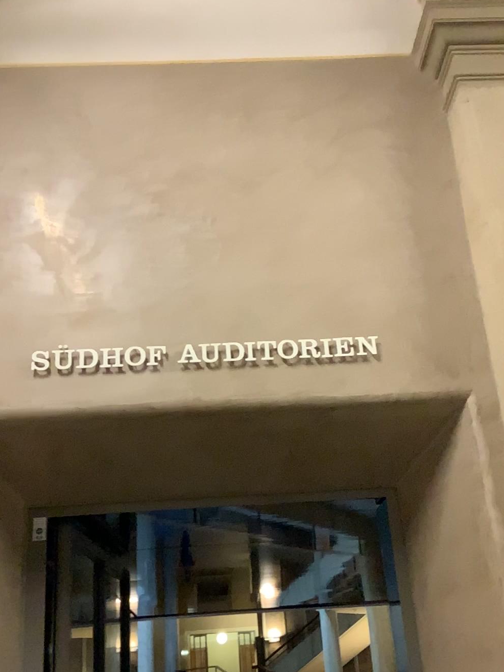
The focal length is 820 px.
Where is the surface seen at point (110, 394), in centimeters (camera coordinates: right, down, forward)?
(-48, 20, 277)

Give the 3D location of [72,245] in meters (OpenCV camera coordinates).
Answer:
(-0.66, -0.33, 3.02)

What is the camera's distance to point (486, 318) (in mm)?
2842

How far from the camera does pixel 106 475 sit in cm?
305

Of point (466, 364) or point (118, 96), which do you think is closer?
point (466, 364)

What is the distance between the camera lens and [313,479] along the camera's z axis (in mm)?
3177

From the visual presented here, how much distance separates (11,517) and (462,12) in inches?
103

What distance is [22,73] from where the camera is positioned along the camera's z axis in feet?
11.0

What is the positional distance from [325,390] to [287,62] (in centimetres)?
146

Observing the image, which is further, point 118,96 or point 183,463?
point 118,96

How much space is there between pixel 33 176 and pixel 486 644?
7.62 ft

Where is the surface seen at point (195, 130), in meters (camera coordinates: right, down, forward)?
(-0.22, -0.81, 3.27)

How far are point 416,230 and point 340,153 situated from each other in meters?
0.44

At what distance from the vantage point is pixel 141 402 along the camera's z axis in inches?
109

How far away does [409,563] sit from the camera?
3.15 m

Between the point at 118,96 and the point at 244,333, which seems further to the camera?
the point at 118,96

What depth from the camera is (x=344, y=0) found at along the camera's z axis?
3.58 metres

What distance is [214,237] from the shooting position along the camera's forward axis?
306 cm

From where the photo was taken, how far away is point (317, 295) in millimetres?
2979

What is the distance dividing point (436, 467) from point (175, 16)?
2.15 m

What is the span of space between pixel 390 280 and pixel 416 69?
98cm
